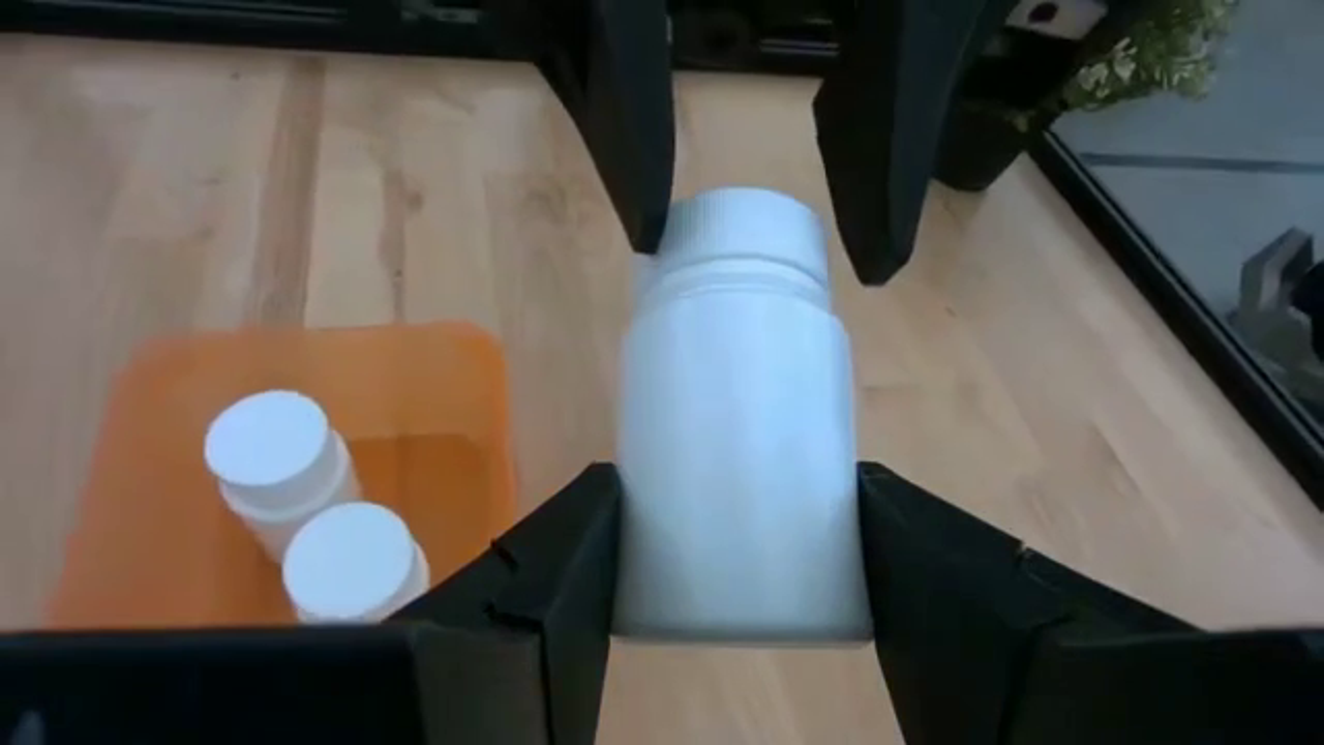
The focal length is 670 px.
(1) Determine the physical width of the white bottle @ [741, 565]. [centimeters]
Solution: Approx. 3.9 cm
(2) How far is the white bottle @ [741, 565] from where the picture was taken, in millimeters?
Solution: Approx. 94 mm
